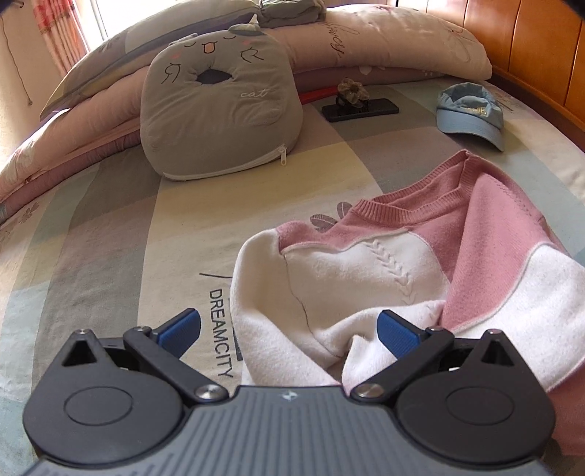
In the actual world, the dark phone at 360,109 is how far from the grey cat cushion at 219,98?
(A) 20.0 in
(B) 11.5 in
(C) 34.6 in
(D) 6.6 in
B
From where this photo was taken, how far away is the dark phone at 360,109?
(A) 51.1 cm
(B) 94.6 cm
A
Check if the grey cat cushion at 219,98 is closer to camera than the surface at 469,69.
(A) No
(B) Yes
B
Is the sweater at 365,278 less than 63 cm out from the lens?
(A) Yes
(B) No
A
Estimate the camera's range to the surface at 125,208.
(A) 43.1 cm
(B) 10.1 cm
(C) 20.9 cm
A
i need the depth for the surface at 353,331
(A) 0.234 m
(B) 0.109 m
A
